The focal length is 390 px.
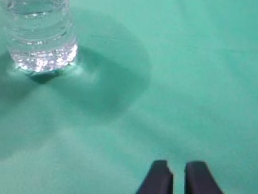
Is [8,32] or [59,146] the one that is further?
[8,32]

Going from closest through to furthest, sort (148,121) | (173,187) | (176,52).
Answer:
(173,187) → (148,121) → (176,52)

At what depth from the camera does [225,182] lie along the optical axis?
0.865 ft

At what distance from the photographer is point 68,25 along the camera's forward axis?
0.35m

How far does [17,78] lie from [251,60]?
0.691 ft

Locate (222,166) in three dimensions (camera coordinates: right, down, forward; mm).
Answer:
(66, 49, 273)

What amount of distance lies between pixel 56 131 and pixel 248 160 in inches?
5.68

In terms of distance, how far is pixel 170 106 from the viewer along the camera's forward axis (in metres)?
0.32

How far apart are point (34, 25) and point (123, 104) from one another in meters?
0.10

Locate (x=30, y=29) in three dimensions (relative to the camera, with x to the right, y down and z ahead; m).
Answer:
(-0.079, -0.055, 0.327)

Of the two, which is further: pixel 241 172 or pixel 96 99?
pixel 96 99

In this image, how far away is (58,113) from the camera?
322 mm

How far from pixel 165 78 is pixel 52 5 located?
0.11m

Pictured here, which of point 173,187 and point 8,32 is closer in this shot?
point 173,187

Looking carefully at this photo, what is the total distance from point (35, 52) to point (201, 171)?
26.3 centimetres

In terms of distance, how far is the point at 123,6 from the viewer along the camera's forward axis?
1.423 ft

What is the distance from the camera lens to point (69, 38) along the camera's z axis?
1.163ft

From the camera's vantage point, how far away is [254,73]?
341mm

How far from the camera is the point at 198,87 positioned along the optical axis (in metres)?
0.33

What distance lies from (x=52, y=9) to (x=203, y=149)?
6.39 inches

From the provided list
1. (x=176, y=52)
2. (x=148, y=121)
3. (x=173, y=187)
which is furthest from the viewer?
(x=176, y=52)

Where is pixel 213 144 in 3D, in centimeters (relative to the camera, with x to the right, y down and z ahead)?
(6.2, 3.5, 28.7)

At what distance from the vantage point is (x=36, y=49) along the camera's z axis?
34.1cm
